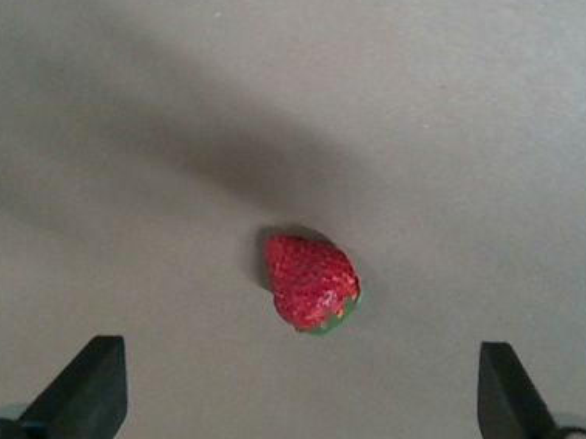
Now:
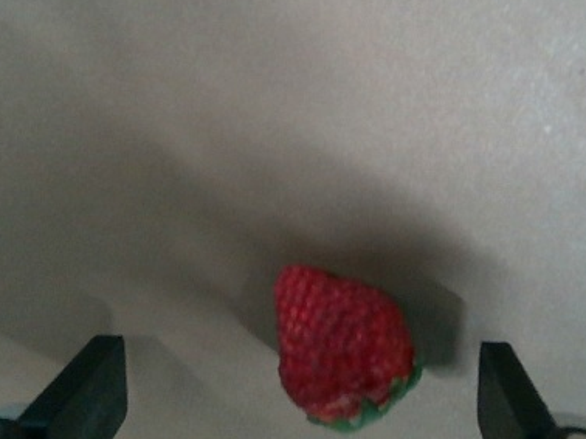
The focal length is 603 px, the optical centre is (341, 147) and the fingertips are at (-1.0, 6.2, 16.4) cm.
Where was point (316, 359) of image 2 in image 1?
[296, 293]
